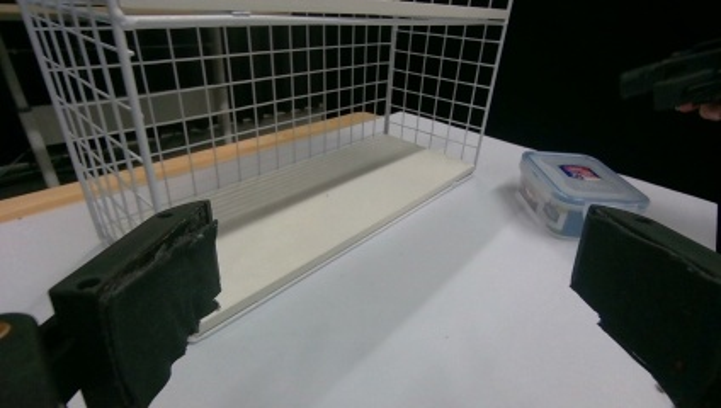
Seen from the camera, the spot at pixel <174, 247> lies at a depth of 0.073 m.
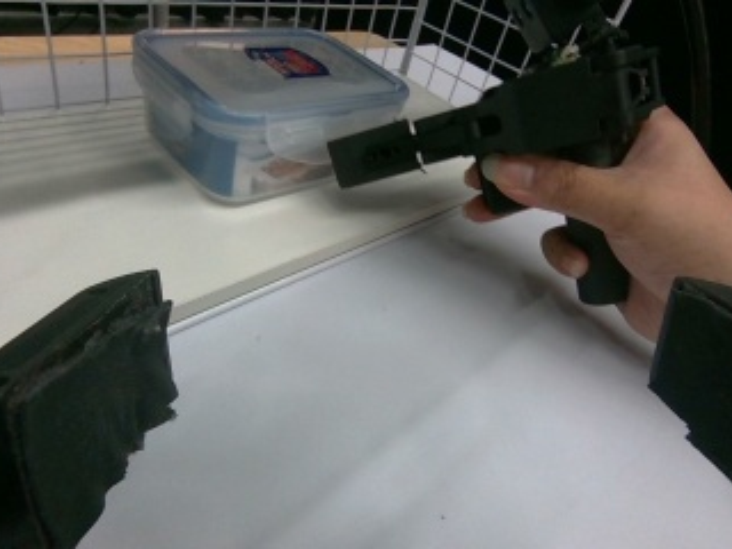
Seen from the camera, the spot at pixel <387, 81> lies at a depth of 0.269 m.
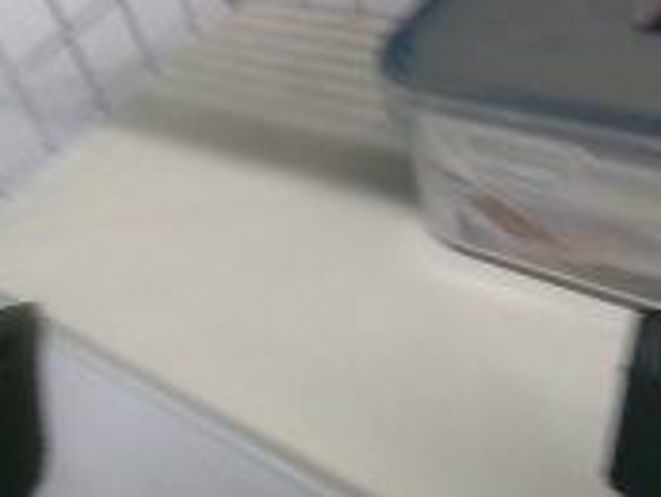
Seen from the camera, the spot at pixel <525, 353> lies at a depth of 0.180 m.
